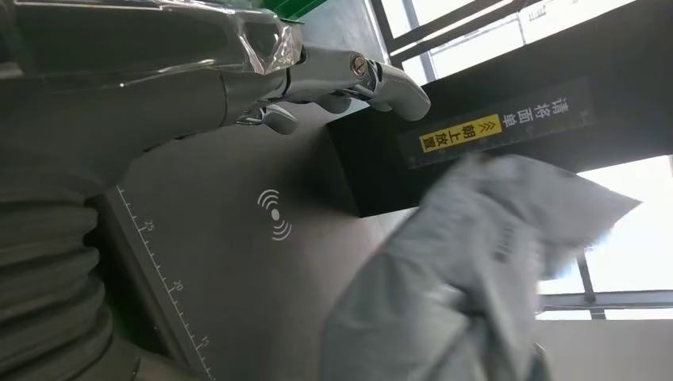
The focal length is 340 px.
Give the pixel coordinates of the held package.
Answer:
(469,271)

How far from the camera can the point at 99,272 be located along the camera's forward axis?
8.75 inches

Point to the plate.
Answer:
(231, 263)

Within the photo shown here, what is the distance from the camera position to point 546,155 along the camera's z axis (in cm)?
36.9
